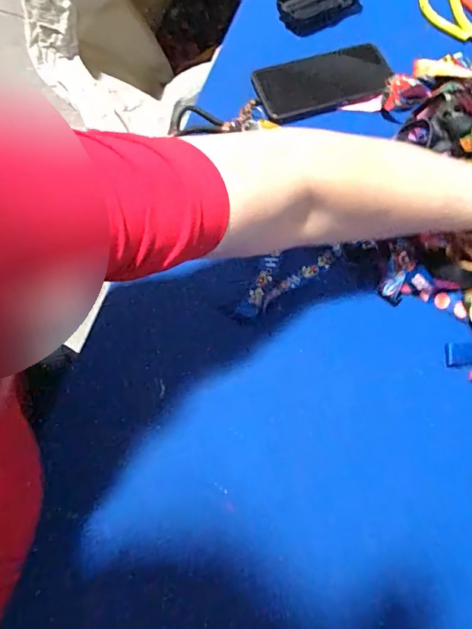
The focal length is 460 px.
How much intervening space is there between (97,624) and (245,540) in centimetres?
11.7

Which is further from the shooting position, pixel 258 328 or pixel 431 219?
pixel 258 328

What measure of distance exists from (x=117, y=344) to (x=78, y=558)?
0.536 ft

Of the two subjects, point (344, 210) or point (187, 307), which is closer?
point (344, 210)

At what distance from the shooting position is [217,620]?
375 mm

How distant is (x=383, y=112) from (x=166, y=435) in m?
0.417

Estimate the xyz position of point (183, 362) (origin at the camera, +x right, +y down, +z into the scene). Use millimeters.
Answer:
(-46, 39, 427)

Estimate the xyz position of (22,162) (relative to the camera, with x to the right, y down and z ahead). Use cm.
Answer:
(-10.3, -7.6, 22.1)

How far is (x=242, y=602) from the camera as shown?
38.0cm

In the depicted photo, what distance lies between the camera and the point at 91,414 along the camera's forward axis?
408mm

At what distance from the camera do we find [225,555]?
0.391 m

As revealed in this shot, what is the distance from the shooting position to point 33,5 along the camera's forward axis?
0.718 meters

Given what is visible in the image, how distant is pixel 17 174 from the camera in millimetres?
221

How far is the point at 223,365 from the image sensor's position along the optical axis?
42.7cm

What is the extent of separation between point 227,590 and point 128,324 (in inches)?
9.01

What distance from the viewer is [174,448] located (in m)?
0.414

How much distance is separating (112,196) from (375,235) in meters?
0.216

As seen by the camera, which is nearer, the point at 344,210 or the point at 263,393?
the point at 344,210

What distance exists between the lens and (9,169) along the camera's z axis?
0.220m

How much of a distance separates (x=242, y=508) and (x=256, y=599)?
6.3 cm

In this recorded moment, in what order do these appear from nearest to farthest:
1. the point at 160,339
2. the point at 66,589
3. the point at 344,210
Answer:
the point at 344,210 → the point at 66,589 → the point at 160,339

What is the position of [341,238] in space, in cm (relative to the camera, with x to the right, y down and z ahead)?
(8.4, -6.3, 35.0)

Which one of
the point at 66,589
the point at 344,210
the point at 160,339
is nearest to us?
the point at 344,210
